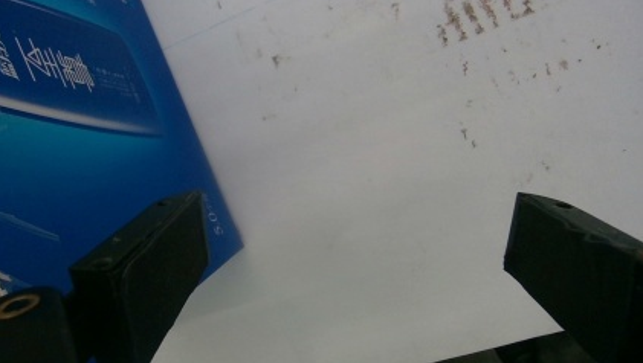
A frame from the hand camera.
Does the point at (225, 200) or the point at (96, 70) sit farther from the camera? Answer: point at (225, 200)
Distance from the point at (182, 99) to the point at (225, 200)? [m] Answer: 0.083
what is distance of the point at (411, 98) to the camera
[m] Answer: 0.234
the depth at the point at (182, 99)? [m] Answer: 0.252
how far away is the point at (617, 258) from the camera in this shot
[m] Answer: 0.063
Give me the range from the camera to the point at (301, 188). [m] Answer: 0.252
